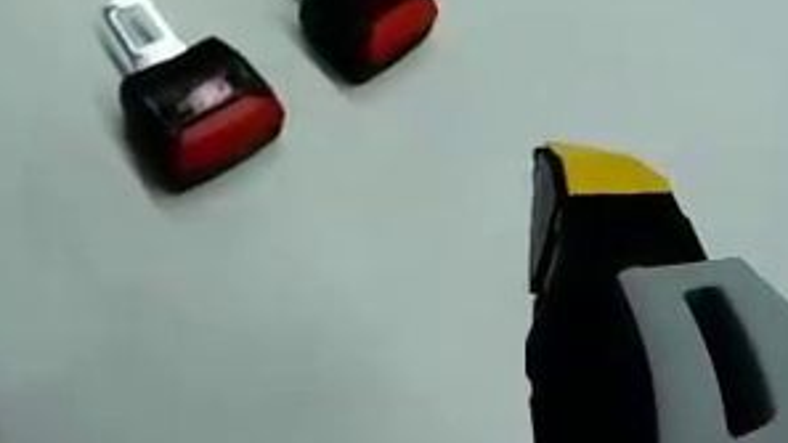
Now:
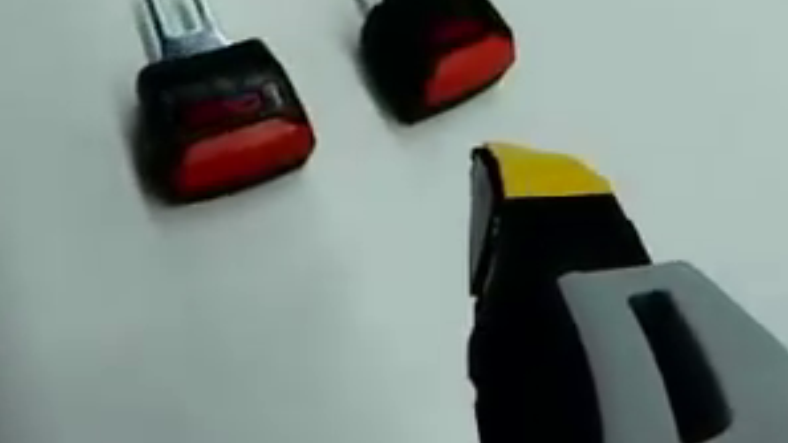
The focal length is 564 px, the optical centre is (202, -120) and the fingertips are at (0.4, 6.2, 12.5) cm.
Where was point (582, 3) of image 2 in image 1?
out of view
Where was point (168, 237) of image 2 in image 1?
[175, 219]
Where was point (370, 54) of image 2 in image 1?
[310, 33]
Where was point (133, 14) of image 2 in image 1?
[98, 37]
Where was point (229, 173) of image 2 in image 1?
[217, 154]
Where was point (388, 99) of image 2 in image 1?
[335, 66]
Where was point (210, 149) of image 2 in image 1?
[197, 136]
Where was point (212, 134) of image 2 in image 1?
[195, 123]
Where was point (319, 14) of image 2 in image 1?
[258, 8]
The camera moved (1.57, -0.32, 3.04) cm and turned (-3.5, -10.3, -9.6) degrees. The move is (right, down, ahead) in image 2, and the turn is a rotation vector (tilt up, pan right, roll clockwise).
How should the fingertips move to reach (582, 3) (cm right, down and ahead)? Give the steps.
Same point in image 1: out of view, so can't triangulate
Estimated depth ≈ 23.5 cm
Right of the camera ≈ 19.3 cm
Down from the camera ≈ 6.3 cm
From the fingertips = (right, down, depth) - fingertips = (19.3, 6.3, 23.5) - (0.4, 6.2, 12.5) = (18.9, 0.1, 11.0) cm
Between the fingers? no
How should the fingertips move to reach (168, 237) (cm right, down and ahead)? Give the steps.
Same point in image 1: (175, 219)
Lens distortion: too large to triangulate
Estimated depth ≈ 15.9 cm
Right of the camera ≈ -1.1 cm
Down from the camera ≈ 11.8 cm
From the fingertips = (right, down, depth) - fingertips = (-1.1, 11.8, 15.9) - (0.4, 6.2, 12.5) = (-1.5, 5.6, 3.4) cm
Between the fingers? no
